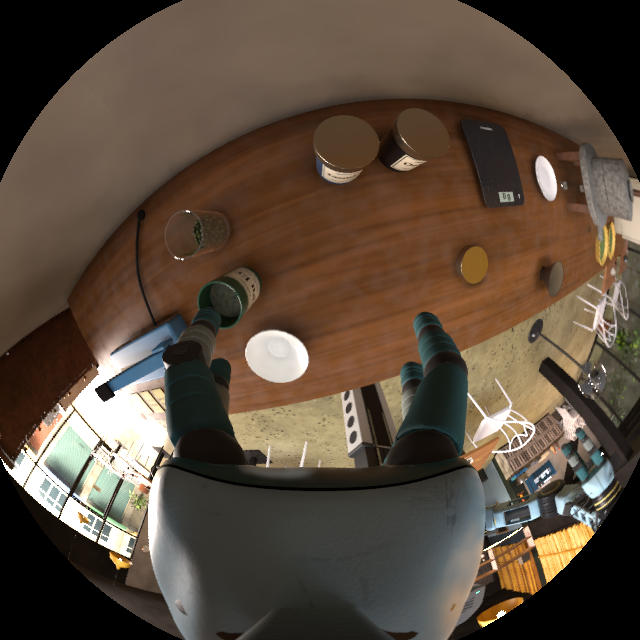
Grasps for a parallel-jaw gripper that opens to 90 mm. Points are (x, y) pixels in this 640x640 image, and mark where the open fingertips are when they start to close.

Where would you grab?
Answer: [[309, 144], [363, 175]]

